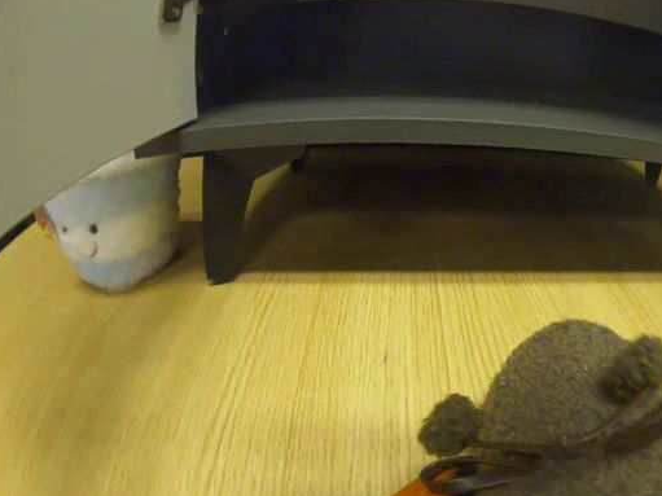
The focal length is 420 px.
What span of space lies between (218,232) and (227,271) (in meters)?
0.033

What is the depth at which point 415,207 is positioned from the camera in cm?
37.9

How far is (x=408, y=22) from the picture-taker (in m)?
0.435

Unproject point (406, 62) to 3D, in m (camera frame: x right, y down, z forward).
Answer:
(0.073, -0.261, 0.466)

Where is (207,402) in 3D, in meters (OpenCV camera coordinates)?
(-0.073, 0.089, 0.207)

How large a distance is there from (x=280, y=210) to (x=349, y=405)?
24.9cm

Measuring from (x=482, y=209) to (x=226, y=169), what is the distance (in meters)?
0.232

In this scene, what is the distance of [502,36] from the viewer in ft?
1.371

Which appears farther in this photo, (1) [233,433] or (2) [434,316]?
(2) [434,316]

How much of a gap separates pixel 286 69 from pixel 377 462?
49.2 centimetres

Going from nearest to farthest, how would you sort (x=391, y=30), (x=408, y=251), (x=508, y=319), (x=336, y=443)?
(x=336, y=443) → (x=508, y=319) → (x=408, y=251) → (x=391, y=30)

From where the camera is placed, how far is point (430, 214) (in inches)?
14.30

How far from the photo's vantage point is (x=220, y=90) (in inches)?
11.84

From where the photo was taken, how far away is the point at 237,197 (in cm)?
29.0

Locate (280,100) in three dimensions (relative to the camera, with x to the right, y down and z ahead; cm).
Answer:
(-4.3, -11.6, 27.9)

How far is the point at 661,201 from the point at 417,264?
325 mm

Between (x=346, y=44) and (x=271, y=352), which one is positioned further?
(x=346, y=44)

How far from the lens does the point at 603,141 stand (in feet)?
0.587

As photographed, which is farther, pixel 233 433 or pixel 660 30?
pixel 660 30

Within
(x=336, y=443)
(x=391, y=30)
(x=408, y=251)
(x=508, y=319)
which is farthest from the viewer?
(x=391, y=30)

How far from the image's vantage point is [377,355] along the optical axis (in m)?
0.222

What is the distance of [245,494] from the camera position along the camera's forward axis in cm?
15.6

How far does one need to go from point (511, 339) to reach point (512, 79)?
1.298 ft
